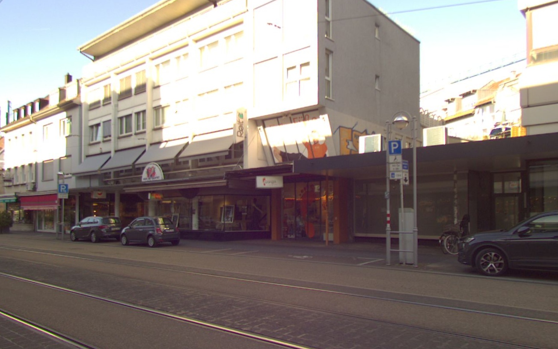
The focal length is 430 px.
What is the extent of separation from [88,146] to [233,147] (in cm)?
1659

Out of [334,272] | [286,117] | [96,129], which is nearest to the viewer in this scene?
[334,272]

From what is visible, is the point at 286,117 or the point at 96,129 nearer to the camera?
the point at 286,117

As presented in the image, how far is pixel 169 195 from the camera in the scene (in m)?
26.1

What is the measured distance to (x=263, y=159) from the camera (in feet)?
76.0

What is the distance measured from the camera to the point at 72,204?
3390cm

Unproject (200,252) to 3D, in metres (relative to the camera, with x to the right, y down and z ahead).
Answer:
(-3.41, 3.31, 18.24)

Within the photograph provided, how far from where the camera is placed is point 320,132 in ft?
68.3

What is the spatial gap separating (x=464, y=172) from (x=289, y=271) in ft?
33.1

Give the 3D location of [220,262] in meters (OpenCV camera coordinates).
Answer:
(-1.95, 2.84, 13.97)

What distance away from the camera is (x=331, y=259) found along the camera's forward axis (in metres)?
14.8

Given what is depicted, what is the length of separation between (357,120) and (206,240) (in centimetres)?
1028

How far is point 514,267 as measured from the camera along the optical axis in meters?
10.7

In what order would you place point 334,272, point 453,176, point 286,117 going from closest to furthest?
point 334,272 → point 453,176 → point 286,117

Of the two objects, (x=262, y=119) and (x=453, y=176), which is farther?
(x=262, y=119)

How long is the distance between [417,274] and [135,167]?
67.6ft

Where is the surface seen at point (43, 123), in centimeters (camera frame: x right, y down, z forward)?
(-2161, -453, 3872)

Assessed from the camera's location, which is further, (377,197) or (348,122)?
(348,122)

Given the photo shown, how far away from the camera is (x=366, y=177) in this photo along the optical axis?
2062 cm

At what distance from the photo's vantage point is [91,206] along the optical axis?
3368 centimetres

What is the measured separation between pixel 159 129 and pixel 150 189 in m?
4.67

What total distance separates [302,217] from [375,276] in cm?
1188

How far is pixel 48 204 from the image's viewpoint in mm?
33844
